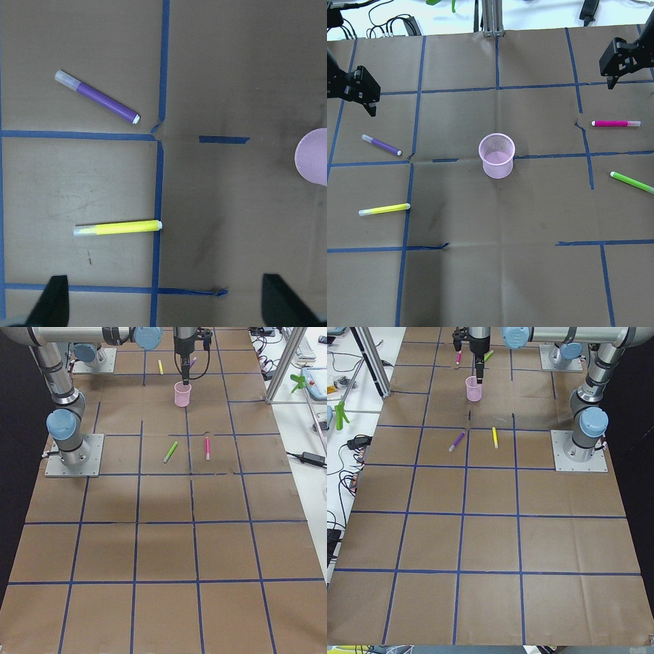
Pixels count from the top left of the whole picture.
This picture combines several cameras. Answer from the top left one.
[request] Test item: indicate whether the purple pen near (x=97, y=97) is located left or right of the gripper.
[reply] Left, no doubt.
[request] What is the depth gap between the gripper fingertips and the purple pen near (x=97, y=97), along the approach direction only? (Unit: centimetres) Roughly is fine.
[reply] Estimated 30 centimetres.
